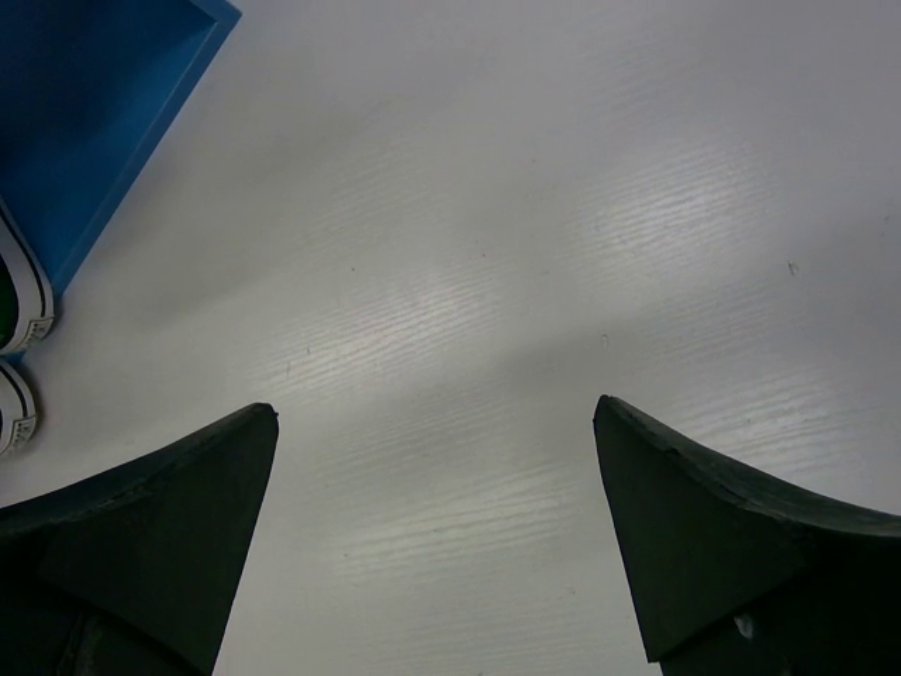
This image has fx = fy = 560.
1. side-to-side offset of the shoe at (26, 295) from fingertips
Answer in cm.
Left 25.6 centimeters.
2. In gripper-forward terms, how far away is the shoe at (26, 295) from the tips in cm?
15.9 centimeters.
